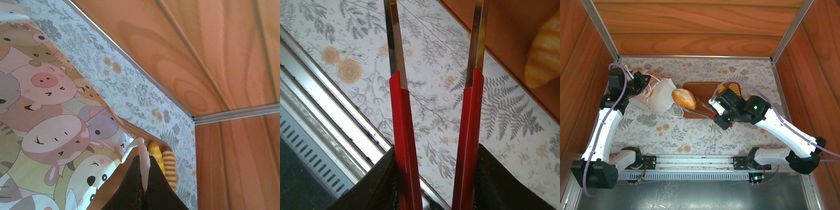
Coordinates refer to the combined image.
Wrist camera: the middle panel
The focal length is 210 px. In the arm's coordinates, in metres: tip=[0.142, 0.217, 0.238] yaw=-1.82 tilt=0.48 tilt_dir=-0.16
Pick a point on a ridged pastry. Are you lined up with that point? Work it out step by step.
Ridged pastry: pixel (558, 42)
Going straight down, the gripper lands at: (441, 107)
Error right in the image ~ 0.156 m
Error up in the image ~ 0.088 m
Image right, in the arm's axes = (cos(yaw), sin(yaw)) = (cos(-1.82), sin(-1.82)) = (-0.247, -0.969)
Image up, in the arm's axes = (-sin(yaw), cos(yaw)) = (0.969, -0.247)
Move = error right * image right + error up * image up = 0.156 * (-0.247, -0.969) + 0.088 * (0.969, -0.247) = (0.047, -0.173) m
New position = tip + move = (0.142, 0.217) + (0.047, -0.173) = (0.189, 0.044) m
Length of the move = sqrt(0.047**2 + (-0.173)**2) = 0.179 m
Lined up (within 0.02 m)? 0.179 >= 0.02, so no
